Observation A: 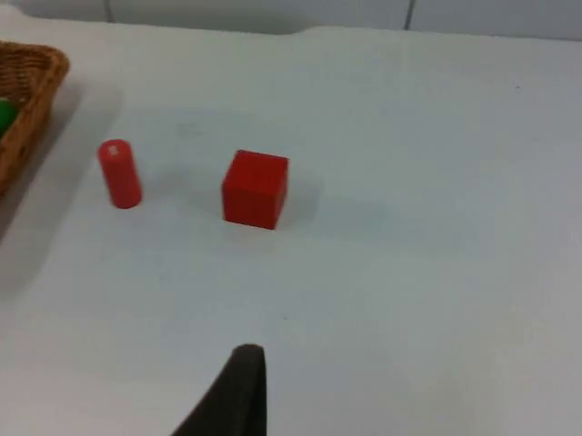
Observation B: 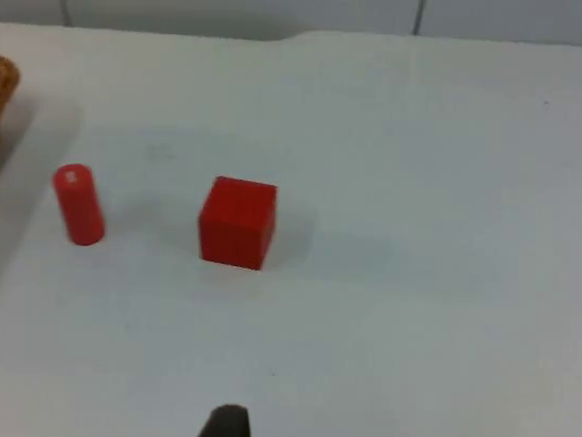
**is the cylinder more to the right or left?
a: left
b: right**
a

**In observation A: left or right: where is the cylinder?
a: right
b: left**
b

